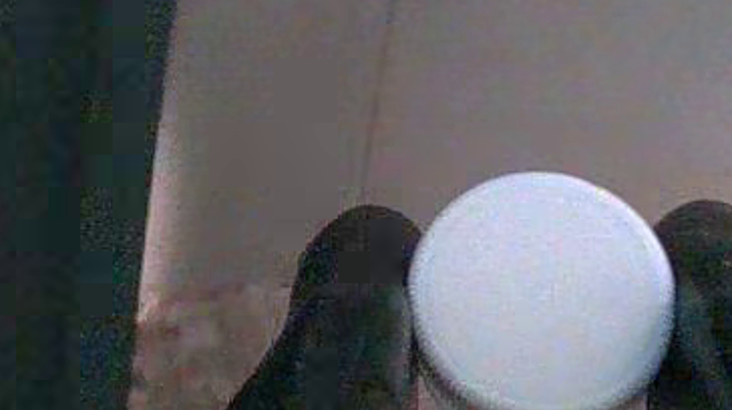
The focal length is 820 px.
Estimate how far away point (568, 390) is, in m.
0.081
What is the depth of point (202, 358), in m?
0.736
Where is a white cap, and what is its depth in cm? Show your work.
Pixel: (539, 280)
Endpoints: (411, 298), (672, 298)
Span in the image = 672 - 411 = 261 px
Real span ≈ 2.7 cm
Depth = focal length × real span / span in the image = 820 × 2.7 / 261 = 8.5 cm
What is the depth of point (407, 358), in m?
0.077
